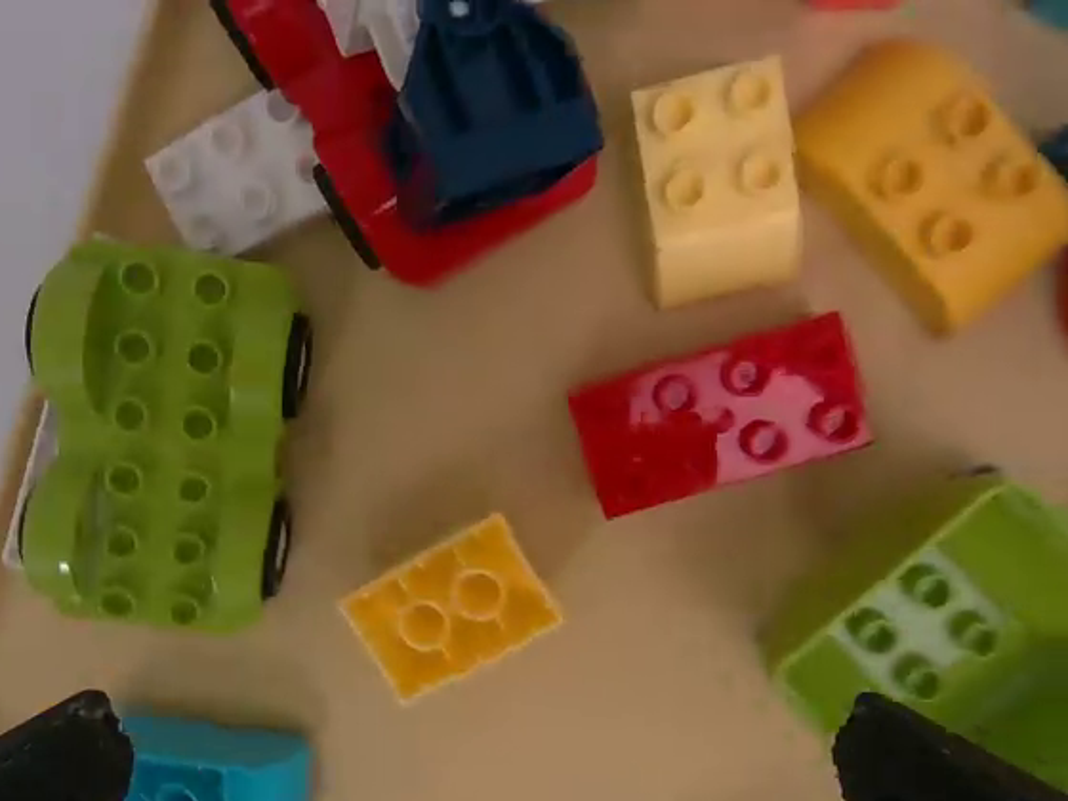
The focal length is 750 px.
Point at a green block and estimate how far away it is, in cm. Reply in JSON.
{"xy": [166, 351], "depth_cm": 17.9}
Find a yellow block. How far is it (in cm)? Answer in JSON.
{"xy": [443, 615], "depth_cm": 19.0}
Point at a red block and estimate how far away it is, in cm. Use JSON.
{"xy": [759, 405], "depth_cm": 17.4}
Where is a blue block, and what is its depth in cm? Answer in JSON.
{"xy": [218, 796], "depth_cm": 20.8}
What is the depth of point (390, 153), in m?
0.158
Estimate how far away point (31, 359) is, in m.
0.171
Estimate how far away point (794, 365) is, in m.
0.171
